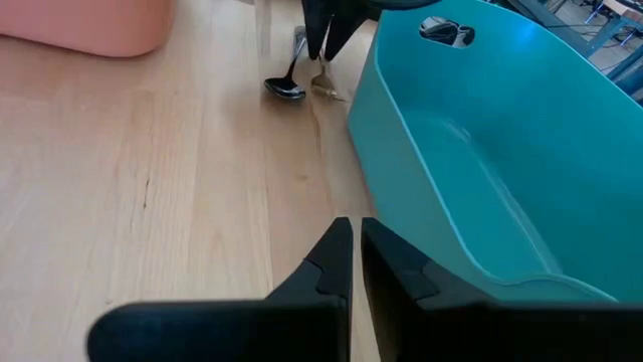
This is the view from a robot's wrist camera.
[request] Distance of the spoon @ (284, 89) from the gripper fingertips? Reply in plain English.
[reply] Approximately 21.1 cm.
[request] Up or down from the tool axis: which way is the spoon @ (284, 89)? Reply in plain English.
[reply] It's up.
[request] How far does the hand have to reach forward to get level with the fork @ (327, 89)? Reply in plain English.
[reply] 24.3 cm from the fingertips.
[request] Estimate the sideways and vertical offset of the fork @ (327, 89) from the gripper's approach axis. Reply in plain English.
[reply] Move the gripper 0.4 cm to the left and 2.5 cm up.
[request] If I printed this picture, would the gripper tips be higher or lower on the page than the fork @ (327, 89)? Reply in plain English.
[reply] In the picture, the gripper tips appear lower than the fork @ (327, 89).
